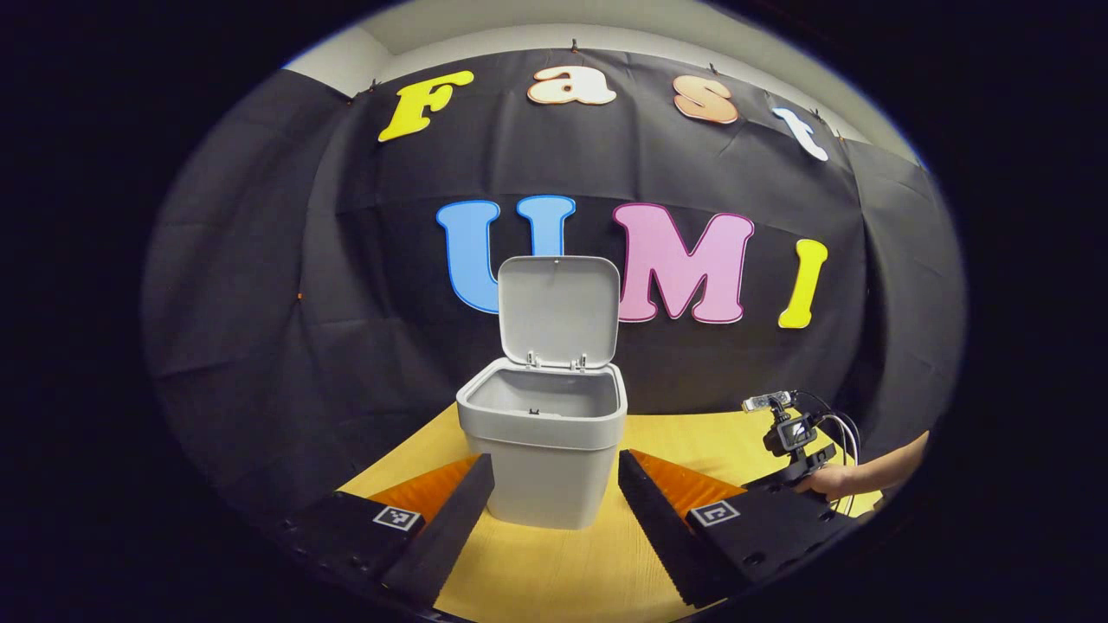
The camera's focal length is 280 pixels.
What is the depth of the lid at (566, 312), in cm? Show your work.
Real size ≈ 20.1 cm
Edges: (499, 312), (618, 312)
Size in pixels = 618 - 499 = 119 px
Depth = focal length * real size / size in pixels = 280 * 20.1 / 119 = 47.3 cm
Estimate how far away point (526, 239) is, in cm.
61.3
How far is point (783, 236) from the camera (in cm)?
51.9
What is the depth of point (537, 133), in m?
0.526
